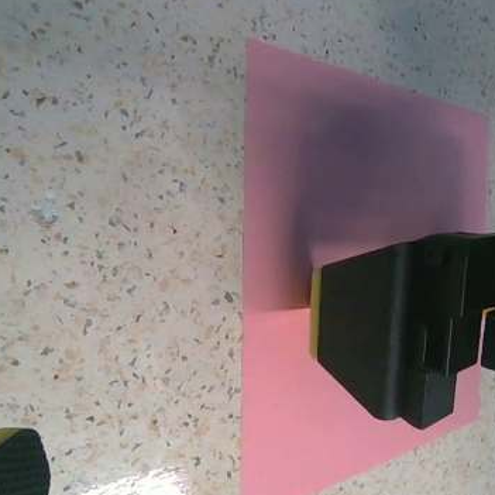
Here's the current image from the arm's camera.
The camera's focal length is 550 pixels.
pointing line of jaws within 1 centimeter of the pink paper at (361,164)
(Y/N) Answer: N
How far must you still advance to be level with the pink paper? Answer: 18.2 centimeters
